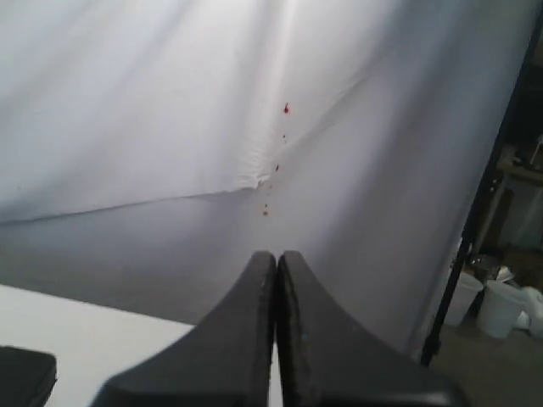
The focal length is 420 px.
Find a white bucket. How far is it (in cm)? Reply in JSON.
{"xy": [504, 301], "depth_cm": 263.4}
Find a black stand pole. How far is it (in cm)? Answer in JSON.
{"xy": [433, 343], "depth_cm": 102.9}
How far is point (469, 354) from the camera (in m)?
2.33
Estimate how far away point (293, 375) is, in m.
0.07
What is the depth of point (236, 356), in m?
0.06
